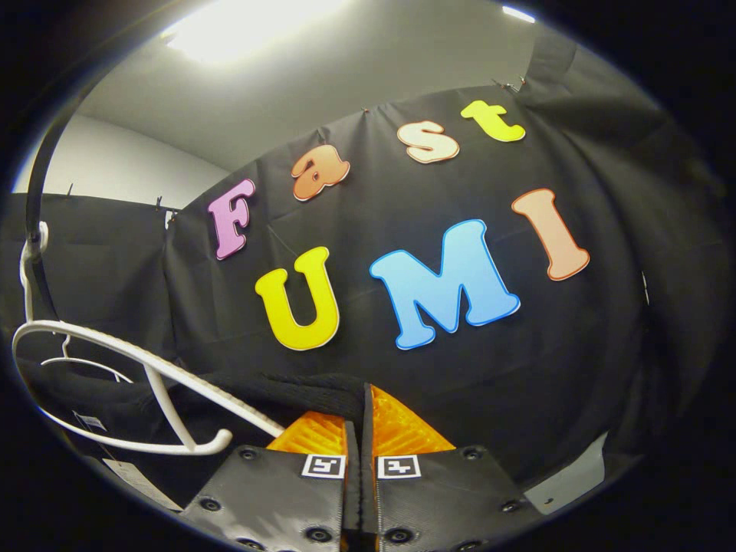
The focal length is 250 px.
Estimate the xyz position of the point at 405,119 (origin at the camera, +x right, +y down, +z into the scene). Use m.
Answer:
(0.134, -0.626, 0.694)

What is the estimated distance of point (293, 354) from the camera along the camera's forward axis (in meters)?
0.646

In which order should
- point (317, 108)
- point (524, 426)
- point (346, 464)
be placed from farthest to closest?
point (317, 108), point (524, 426), point (346, 464)

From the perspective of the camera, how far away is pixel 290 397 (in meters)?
0.108

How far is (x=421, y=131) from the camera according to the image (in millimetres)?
665

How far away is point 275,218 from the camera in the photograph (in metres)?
0.776

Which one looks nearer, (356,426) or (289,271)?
(356,426)

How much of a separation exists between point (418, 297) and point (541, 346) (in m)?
0.358

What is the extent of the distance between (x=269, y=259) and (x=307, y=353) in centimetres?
35.4

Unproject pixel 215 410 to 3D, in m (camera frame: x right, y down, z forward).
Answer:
(-0.107, 0.107, 0.123)

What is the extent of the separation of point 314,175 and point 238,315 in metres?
0.597

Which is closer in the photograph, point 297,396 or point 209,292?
point 297,396

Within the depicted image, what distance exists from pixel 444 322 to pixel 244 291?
618 mm

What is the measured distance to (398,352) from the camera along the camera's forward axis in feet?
1.888

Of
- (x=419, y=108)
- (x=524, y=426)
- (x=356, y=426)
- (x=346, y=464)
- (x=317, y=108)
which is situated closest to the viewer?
(x=346, y=464)

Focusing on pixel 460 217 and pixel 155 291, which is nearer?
pixel 460 217

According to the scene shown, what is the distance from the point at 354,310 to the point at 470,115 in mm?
833

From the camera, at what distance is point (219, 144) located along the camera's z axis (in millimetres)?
1657

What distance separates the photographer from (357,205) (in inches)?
27.13

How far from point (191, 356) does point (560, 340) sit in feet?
3.975

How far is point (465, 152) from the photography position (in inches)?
23.88

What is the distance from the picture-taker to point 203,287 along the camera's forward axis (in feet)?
2.596

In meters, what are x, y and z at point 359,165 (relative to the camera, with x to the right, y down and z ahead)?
(-0.024, -0.401, 0.716)
